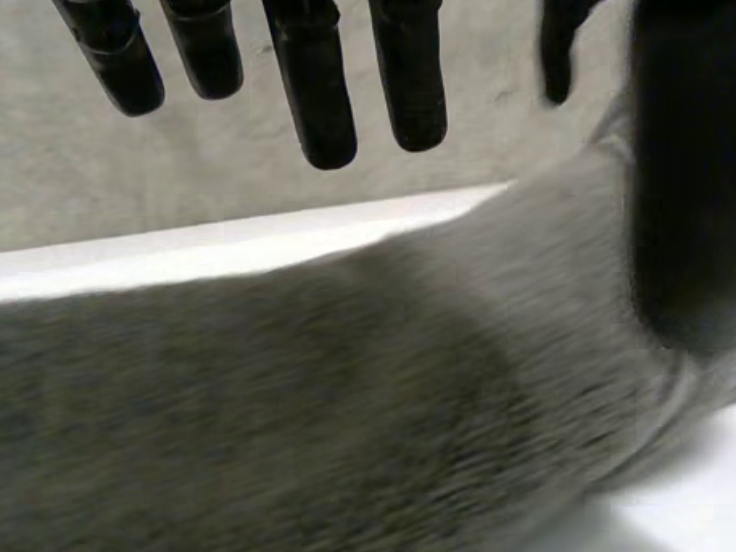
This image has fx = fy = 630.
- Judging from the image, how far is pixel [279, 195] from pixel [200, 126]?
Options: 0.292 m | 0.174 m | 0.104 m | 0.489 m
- 0.104 m
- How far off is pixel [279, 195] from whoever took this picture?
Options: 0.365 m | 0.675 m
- 0.675 m
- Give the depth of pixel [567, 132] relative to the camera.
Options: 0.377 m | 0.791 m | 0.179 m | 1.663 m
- 0.791 m
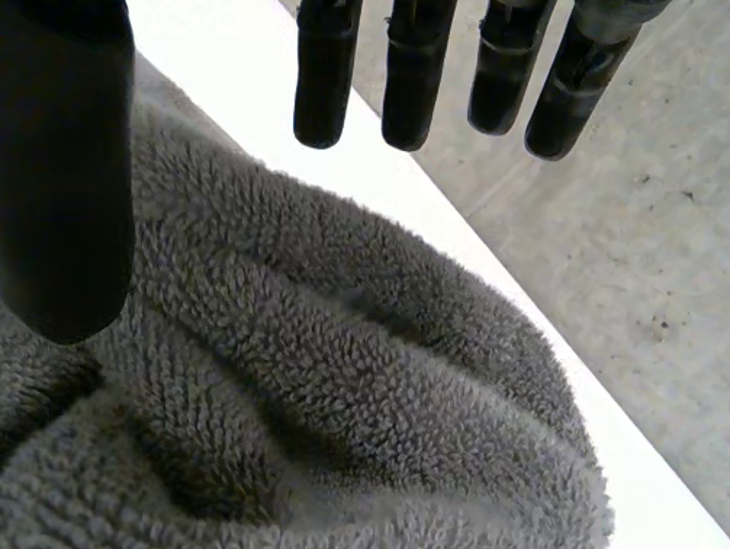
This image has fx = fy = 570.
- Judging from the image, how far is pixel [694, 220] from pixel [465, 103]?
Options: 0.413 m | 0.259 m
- 0.259 m
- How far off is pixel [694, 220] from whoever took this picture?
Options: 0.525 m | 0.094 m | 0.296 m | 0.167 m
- 0.525 m
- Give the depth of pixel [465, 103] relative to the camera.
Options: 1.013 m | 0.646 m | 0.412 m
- 0.646 m
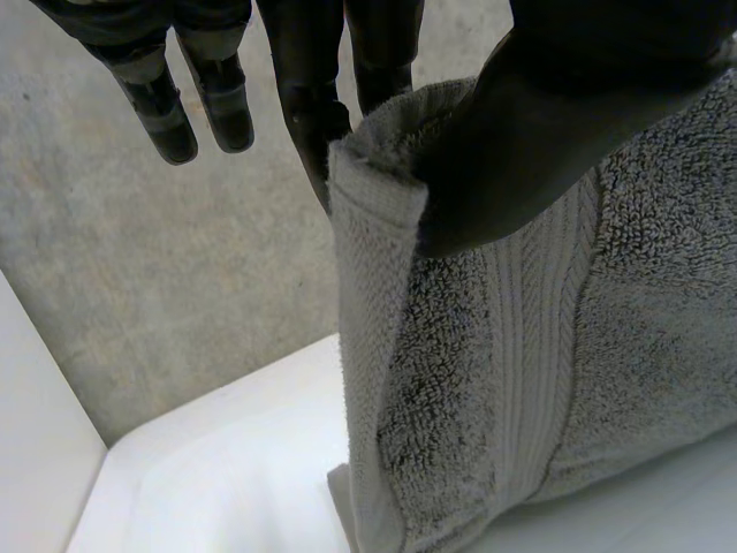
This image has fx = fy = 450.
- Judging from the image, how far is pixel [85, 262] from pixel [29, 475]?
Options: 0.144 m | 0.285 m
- 0.285 m
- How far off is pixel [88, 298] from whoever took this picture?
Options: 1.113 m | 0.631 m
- 0.631 m
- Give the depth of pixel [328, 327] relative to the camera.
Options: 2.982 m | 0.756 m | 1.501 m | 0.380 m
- 0.756 m
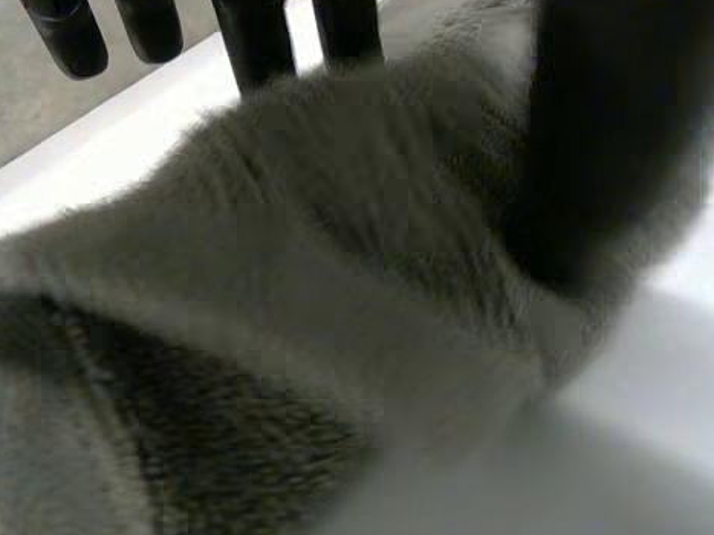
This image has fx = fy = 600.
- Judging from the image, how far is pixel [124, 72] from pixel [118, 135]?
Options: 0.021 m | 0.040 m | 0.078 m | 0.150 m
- 0.150 m
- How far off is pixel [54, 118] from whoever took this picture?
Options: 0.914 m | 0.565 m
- 0.565 m
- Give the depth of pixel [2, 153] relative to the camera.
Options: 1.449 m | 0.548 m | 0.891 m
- 0.548 m
